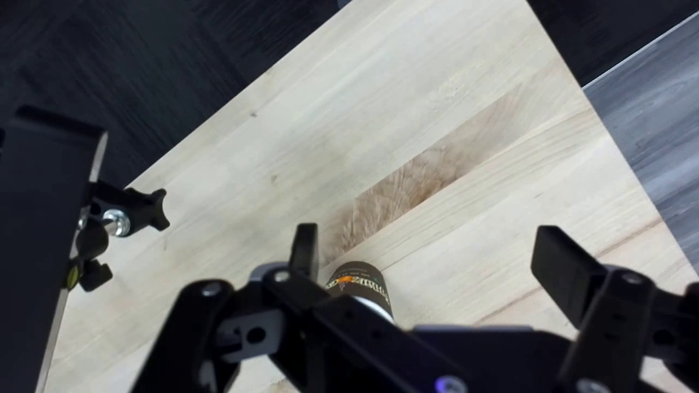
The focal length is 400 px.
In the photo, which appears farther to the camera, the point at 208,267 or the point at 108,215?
the point at 208,267

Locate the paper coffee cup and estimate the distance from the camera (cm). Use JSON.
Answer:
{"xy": [360, 281], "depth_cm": 36.2}

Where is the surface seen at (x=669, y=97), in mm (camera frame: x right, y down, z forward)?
(916, -290, 1155)

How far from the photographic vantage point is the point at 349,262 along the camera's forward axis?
0.422 m

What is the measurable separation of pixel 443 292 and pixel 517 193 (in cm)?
12.8

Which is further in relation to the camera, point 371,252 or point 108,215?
point 371,252

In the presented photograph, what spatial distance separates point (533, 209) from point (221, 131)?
321 millimetres

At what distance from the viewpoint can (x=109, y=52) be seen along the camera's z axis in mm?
1315

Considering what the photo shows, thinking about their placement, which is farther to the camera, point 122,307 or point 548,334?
point 122,307

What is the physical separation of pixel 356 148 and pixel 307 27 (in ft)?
3.171

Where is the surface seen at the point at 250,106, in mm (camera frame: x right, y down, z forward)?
(-100, -91, 399)

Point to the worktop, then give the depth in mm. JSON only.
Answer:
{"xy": [492, 99], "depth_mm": 375}

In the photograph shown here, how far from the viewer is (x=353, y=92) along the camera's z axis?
38.6 cm

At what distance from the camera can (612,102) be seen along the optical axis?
1171 mm

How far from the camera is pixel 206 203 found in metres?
0.427

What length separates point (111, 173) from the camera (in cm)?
141.2

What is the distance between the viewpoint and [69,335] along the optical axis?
1.594ft

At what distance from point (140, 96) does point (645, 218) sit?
1417 millimetres

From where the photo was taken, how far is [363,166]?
1.316 feet
